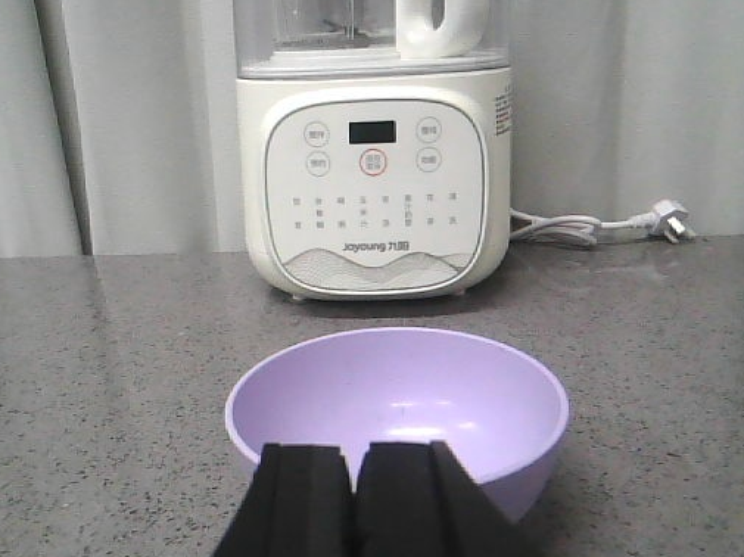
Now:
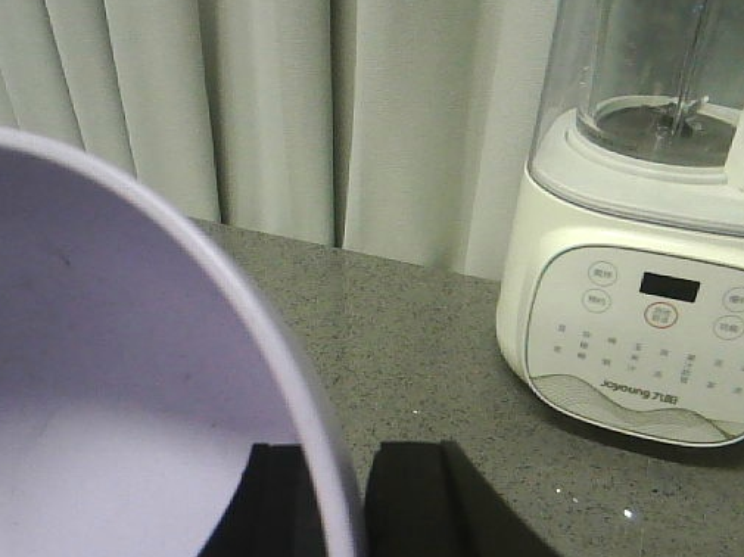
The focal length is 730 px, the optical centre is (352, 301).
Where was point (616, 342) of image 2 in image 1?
[344, 201]
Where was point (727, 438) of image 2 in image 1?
[458, 271]
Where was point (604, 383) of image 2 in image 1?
[346, 247]
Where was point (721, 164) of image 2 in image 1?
[392, 45]
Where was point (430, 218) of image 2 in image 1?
[175, 202]
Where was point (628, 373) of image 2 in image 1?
[362, 230]
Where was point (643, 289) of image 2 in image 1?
[352, 140]
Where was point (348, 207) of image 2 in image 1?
[89, 207]
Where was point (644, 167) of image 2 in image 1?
[332, 52]
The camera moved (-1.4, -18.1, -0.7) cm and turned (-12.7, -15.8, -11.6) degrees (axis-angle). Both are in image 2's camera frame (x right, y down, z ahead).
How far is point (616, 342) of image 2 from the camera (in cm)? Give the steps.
Same point in image 1: (344, 201)
Lens distortion: small
Without the rotation = (344, 201) rotated by (12.7, 15.8, 11.6) degrees = (596, 42)
Disparity in y = 42 - 342 = -300 px
Pixels from centre = 42 - 301 = -259 px
Depth = (focal length · move down - pixels from centre · move ahead) / disparity = (730 · (-18.1) - (-259) · (-0.7)) / (-300) = (-13213 - 181.3) / (-300) = -13394.3 / (-300) = 44.6 cm
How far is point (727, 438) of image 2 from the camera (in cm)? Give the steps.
Same point in image 1: (458, 271)
Lens distortion: small
Without the rotation = (458, 271) rotated by (12.7, 15.8, 11.6) degrees = (707, 142)
Disparity in y = 142 - 438 = -296 px
Pixels from centre = 142 - 301 = -159 px
Depth = (focal length · move down - pixels from centre · move ahead) / disparity = (730 · (-18.1) - (-159) · (-0.7)) / (-296) = (-13213 - 111.3) / (-296) = -13324.3 / (-296) = 45.0 cm
